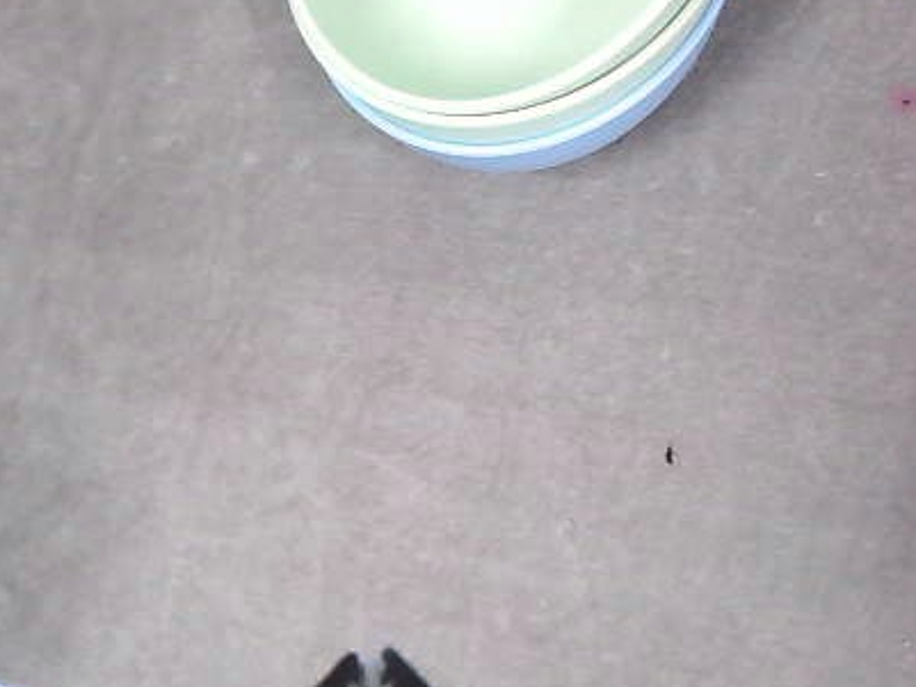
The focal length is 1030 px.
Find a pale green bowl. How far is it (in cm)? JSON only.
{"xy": [442, 26], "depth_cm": 36.7}
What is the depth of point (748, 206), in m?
0.338
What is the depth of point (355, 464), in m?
0.368
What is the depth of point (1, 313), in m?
0.424
